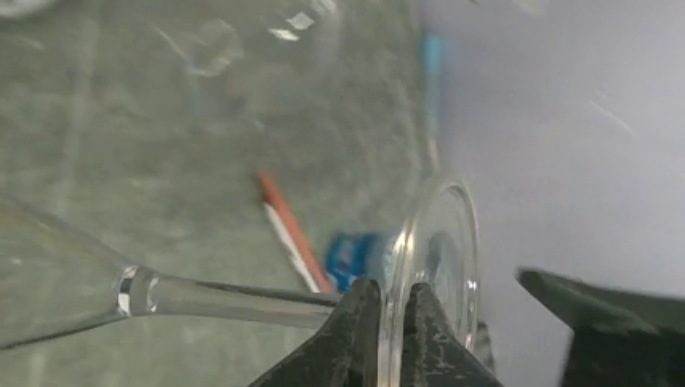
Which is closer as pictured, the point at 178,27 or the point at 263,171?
the point at 178,27

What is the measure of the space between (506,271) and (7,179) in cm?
56.5

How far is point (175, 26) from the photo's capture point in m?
0.545

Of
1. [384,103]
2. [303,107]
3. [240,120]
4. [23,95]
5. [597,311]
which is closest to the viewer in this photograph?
[597,311]

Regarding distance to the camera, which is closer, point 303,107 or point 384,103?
point 303,107

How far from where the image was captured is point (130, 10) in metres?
0.515

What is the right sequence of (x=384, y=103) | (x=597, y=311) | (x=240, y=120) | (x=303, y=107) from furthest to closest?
(x=384, y=103) → (x=303, y=107) → (x=240, y=120) → (x=597, y=311)

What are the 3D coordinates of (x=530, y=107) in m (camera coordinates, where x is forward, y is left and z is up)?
(0.770, -0.215, 0.097)

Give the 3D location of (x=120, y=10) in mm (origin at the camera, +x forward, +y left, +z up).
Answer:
(510, 154, 129)

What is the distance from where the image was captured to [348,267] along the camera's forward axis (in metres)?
0.635

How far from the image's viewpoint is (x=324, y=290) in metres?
0.634

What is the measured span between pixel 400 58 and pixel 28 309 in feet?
1.539

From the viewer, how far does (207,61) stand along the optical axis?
22.23 inches

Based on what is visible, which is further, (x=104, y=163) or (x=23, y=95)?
(x=104, y=163)

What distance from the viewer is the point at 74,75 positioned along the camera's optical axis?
0.480 metres

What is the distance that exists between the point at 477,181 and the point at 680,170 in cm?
24.0

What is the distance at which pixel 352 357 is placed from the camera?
0.318 ft

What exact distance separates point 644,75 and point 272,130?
1.256ft

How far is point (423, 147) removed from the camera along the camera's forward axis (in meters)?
0.791

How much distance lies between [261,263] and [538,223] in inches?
14.00

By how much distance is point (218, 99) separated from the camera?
0.569 metres

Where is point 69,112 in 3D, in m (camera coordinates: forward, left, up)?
(0.475, 0.176, 0.052)

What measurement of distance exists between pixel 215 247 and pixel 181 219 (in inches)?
1.47
